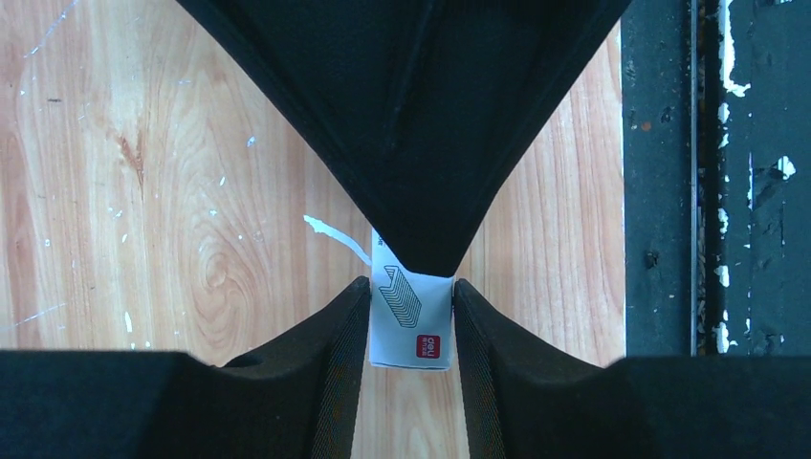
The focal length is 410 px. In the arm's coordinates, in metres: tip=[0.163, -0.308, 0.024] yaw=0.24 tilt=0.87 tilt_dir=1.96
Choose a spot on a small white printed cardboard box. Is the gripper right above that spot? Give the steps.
Small white printed cardboard box: pixel (409, 315)
Spot straight below the gripper: (410, 284)
Gap right in the image ≈ 0.001 m
Gap up in the image ≈ -0.009 m
Image right, in the arm's axes = (cos(yaw), sin(yaw)) = (cos(0.24), sin(0.24)) = (0.971, 0.238)
Image up, in the arm's axes = (-sin(yaw), cos(yaw)) = (-0.238, 0.971)
Move = gap right × image right + gap up × image up = 0.001 × (0.971, 0.238) + (-0.009) × (-0.238, 0.971) = (0.003, -0.009) m
New position = tip + move = (0.163, -0.308) + (0.003, -0.009) = (0.166, -0.317) m
Distance to move = √(0.003² + (-0.009)²) = 0.009 m
Lined up (within 0.02 m)? 0.009 < 0.02, so yes
